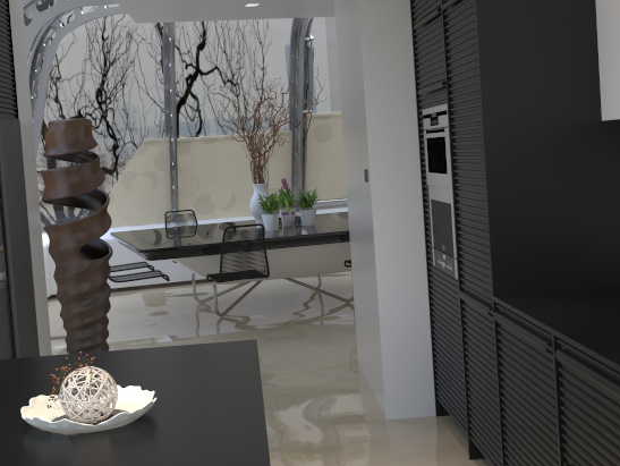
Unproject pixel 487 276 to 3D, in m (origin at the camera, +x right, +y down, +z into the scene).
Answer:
(0.73, 0.18, 4.14)

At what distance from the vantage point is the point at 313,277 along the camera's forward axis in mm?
11794

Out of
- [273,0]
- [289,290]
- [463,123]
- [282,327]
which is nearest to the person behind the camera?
[463,123]

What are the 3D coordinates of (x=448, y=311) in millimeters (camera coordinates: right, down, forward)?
(684, 386, 5013)

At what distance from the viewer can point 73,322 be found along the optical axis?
720 cm

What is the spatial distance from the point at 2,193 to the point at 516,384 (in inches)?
127

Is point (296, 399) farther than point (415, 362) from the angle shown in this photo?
Yes

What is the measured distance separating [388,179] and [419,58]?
66cm

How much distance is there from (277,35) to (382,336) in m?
7.08

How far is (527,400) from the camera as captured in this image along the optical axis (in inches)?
145

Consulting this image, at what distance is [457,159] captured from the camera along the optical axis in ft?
14.9

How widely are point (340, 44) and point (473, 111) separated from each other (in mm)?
2537

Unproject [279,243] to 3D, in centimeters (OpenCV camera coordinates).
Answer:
(-27, 9, 873)

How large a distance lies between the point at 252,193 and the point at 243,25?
6.83 ft

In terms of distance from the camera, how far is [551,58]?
3.98 meters

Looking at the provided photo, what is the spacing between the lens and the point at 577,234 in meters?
4.03

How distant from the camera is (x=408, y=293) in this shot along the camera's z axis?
544cm

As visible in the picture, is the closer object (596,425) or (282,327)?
(596,425)

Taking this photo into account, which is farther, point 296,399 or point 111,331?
point 111,331

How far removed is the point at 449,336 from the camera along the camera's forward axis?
502 centimetres

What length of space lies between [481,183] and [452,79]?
0.60 metres

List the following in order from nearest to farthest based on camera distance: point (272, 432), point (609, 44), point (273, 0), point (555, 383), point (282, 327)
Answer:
point (555, 383), point (609, 44), point (272, 432), point (282, 327), point (273, 0)

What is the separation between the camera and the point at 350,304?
31.4 ft
